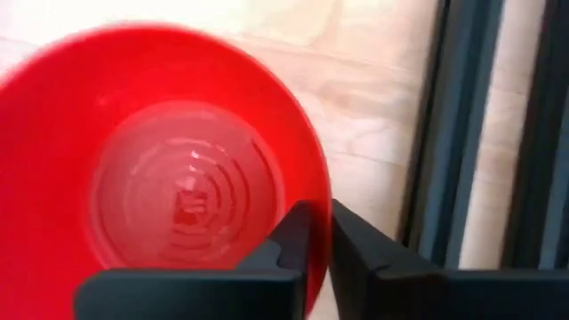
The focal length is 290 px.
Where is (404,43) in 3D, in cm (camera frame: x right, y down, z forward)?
(6.0, -6.0, 14.5)

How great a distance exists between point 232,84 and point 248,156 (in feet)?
0.107

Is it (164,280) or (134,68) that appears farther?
(134,68)

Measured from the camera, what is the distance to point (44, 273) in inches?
3.92

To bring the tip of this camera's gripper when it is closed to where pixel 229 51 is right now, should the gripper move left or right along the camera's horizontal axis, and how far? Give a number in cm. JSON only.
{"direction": "left", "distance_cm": 3.0}

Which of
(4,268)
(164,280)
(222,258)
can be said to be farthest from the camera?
(222,258)

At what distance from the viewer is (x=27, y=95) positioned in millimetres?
91

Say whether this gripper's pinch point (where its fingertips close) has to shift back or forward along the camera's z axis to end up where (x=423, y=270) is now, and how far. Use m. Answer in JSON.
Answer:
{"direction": "back", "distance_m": 0.053}

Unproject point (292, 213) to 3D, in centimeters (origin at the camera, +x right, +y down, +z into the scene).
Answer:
(0.2, 1.6, 8.8)

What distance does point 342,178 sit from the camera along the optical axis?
0.469 ft

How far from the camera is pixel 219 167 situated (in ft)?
0.415

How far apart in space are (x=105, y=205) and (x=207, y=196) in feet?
0.142

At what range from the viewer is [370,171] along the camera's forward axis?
0.144 metres

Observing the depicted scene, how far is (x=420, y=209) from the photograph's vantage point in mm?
131

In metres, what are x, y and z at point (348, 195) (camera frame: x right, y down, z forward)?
(0.031, 0.017, 0.143)

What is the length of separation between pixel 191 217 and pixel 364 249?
0.272ft

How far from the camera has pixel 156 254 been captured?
0.400ft

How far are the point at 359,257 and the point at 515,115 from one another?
5.23 inches

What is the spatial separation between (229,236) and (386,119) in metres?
0.095

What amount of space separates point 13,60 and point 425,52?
204 mm

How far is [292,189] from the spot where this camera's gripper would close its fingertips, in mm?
14

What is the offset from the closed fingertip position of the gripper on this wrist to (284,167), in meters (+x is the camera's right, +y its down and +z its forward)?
(-0.011, -0.016, 0.013)

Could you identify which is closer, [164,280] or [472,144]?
[164,280]

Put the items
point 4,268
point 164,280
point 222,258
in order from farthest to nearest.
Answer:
1. point 222,258
2. point 4,268
3. point 164,280

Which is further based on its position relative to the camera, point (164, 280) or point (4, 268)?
point (4, 268)

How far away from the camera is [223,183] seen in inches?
4.97

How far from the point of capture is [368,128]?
14.4 cm
